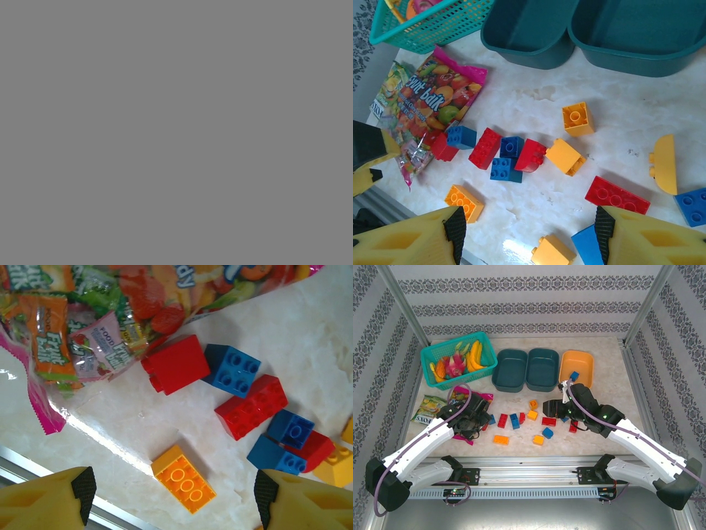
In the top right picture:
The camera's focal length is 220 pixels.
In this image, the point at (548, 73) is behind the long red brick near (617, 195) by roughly 0.116 metres.
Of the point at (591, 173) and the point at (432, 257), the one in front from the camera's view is the point at (432, 257).
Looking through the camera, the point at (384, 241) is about 0.064 metres away.
